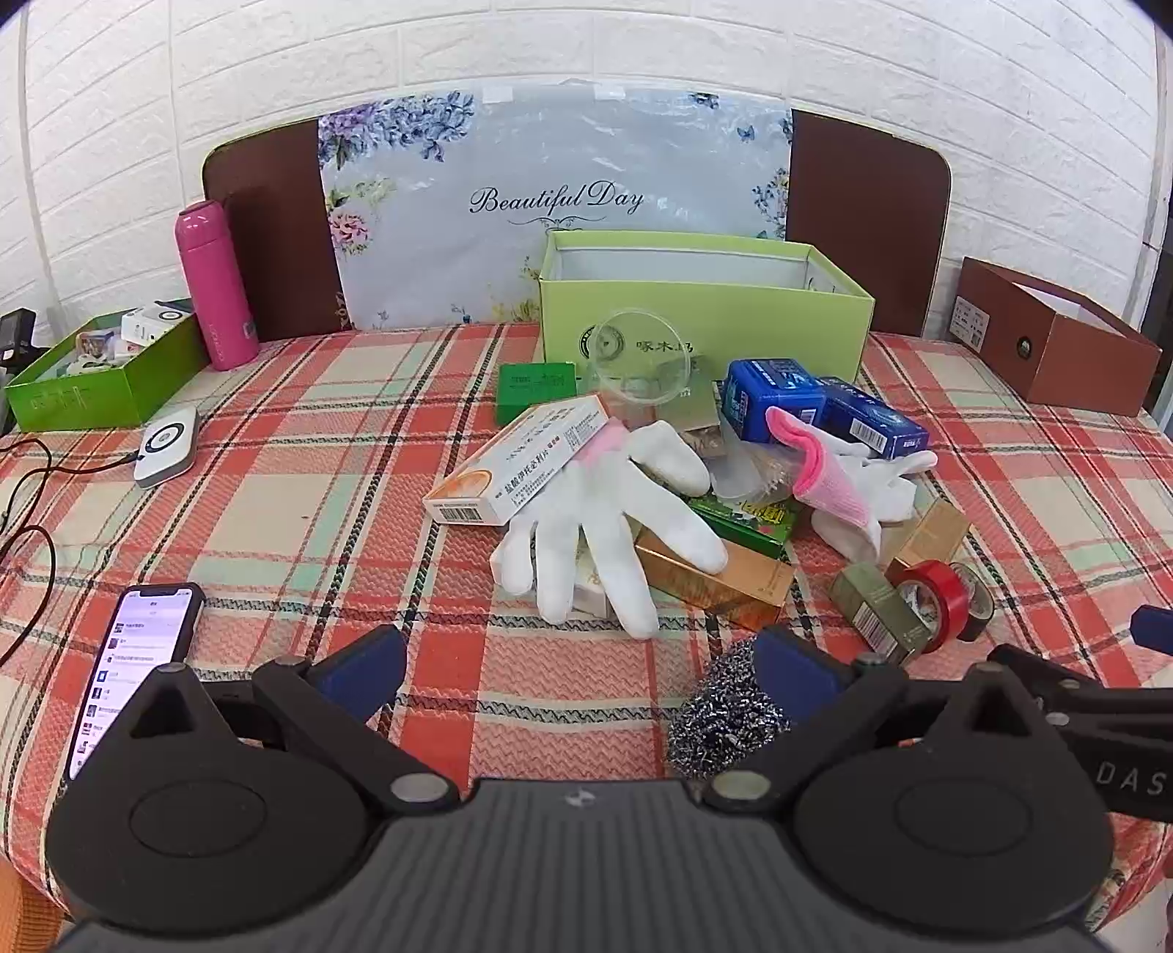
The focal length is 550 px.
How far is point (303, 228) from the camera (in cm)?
48.4
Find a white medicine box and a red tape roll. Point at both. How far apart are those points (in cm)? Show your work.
White medicine box: at (520, 457), depth ≈ 30.1 cm
Red tape roll: at (941, 598), depth ≈ 22.0 cm
Difference in the image plane ≈ 22.1 cm
Depth difference = 30.1 - 22.0 = 8.1 cm
Total distance = √(difference in the image plane² + depth difference²) = √(22.1² + 8.1²) = 23.5 cm
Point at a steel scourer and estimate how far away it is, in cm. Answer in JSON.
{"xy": [723, 715], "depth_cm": 20.0}
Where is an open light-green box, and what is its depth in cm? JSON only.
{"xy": [703, 312], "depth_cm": 39.9}
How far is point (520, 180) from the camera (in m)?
0.469
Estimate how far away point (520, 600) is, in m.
0.276
